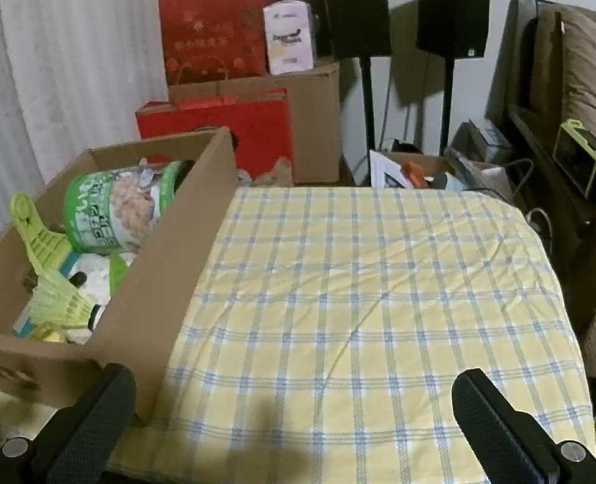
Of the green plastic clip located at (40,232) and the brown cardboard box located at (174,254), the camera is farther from the green plastic clip.
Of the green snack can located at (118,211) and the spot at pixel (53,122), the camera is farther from the spot at pixel (53,122).
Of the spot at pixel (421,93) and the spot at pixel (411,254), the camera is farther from the spot at pixel (421,93).
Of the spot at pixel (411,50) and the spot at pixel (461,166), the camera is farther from the spot at pixel (411,50).
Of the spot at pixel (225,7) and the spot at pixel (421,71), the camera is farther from the spot at pixel (421,71).
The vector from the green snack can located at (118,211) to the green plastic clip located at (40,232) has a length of 11.3 cm.
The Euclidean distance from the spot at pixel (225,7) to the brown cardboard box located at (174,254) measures 61.1 cm.
